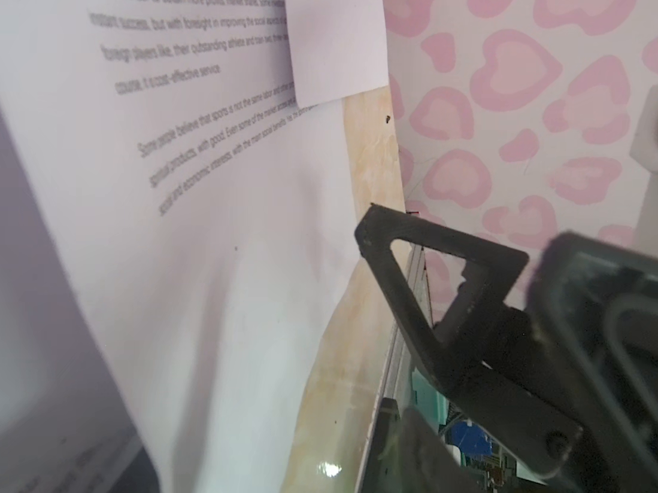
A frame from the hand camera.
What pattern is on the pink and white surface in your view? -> It has pink heart shapes and blotches on a pale background.
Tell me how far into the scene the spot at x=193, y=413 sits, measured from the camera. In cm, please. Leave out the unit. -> 12.0
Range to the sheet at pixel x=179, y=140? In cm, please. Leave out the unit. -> 10.5
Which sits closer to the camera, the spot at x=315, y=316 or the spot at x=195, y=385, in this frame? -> spot at x=195, y=385
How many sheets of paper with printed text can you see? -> Just one
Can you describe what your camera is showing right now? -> A white page of printed text lies over a light wood-look surface, with a black gripper finger on the right and a patterned pink and white background behind it.
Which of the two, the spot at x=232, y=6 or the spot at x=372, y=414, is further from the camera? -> spot at x=372, y=414
